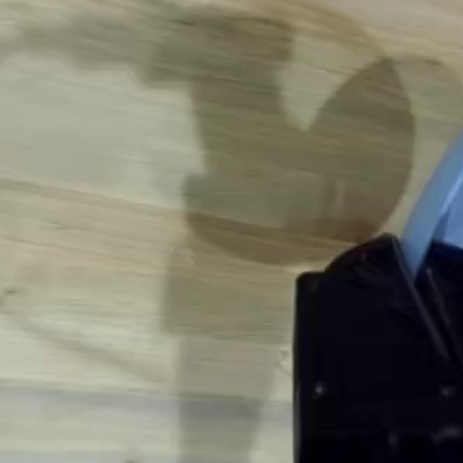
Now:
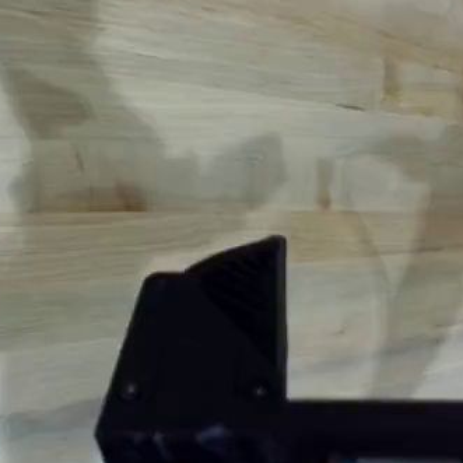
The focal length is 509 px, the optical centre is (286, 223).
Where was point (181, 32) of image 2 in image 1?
[437, 95]
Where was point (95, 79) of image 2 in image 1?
[360, 127]
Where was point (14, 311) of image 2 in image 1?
[256, 308]
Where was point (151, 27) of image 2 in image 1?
[413, 88]
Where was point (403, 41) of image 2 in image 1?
out of view
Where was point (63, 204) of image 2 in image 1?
[312, 228]
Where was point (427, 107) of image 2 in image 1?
out of view
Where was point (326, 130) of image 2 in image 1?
out of view
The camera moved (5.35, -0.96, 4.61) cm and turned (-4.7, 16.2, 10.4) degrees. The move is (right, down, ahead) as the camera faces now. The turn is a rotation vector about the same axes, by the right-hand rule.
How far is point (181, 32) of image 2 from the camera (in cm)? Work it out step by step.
Same point in image 1: (437, 95)
Lens distortion: small
Without the rotation = (437, 95) rotated by (4.7, -16.2, -10.4) degrees = (263, 43)
Parallax in x = 263 - 181 = 82 px
Pixels from centre = 263 - 286 = -23 px
Depth = (focal length · move right - pixels from centre · move ahead) / parallax = (509 · 5.35 - (-23) · 4.61) / 82 = (2723.15 - (-106.03)) / 82 = 2829.18 / 82 = 34.5 cm
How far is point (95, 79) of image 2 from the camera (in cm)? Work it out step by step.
Same point in image 1: (360, 127)
Lens distortion: small
Without the rotation = (360, 127) rotated by (4.7, -16.2, -10.4) degrees = (193, 84)
Parallax in x = 193 - 95 = 98 px
Pixels from centre = 193 - 286 = -93 px
Depth = (focal length · move right - pixels from centre · move ahead) / parallax = (509 · 5.35 - (-93) · 4.61) / 98 = (2723.15 - (-428.73)) / 98 = 3151.88 / 98 = 32.2 cm
